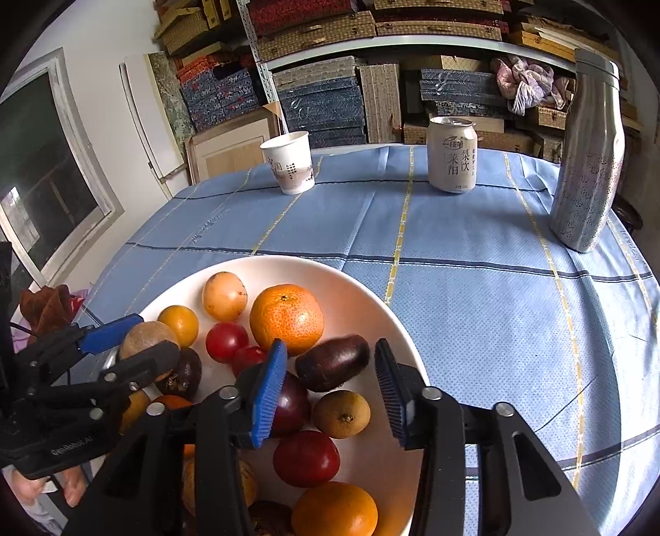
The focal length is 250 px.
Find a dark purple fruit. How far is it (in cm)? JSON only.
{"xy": [332, 363], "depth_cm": 11.2}
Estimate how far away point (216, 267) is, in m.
0.206
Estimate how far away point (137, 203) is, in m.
1.025
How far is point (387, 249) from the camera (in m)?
0.233
